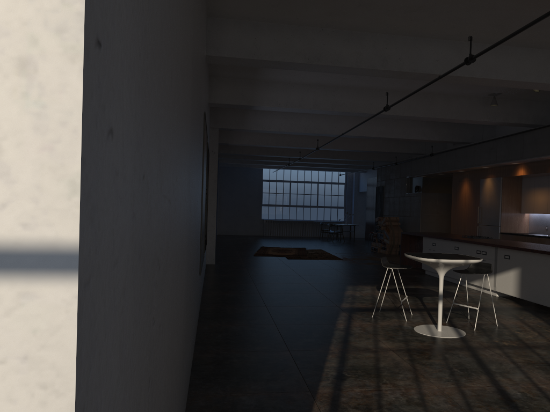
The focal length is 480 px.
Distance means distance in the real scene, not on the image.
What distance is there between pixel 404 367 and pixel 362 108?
6.27 m

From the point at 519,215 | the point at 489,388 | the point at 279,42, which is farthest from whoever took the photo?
the point at 519,215

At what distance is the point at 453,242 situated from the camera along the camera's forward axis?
1014 centimetres

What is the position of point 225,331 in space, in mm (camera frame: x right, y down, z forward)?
(-829, 1366, 5649)

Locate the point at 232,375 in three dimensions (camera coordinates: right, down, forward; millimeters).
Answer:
(-552, 1398, 4179)

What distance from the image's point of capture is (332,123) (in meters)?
12.5

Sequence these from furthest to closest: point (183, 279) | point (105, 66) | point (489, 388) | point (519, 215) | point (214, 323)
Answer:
1. point (519, 215)
2. point (214, 323)
3. point (489, 388)
4. point (183, 279)
5. point (105, 66)

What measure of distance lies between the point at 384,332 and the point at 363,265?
23.1 feet

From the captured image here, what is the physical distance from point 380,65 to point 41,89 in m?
6.56

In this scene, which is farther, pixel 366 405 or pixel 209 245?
pixel 209 245

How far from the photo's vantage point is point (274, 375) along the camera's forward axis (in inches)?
165

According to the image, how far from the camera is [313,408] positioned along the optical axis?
3.53 meters

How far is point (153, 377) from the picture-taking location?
141cm

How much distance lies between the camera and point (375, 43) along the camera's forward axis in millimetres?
6635

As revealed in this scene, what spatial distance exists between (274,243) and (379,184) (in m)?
5.01

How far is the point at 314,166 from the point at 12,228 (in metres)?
21.8

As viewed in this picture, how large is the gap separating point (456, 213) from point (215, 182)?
721 cm

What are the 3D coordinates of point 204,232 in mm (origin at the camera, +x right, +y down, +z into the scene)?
(-1587, 284, 8354)

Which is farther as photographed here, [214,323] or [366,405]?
[214,323]

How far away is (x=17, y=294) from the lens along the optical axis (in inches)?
22.8

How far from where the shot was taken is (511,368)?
4.60 m

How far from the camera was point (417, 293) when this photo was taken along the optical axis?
28.4 feet

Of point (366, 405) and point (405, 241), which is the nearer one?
point (366, 405)
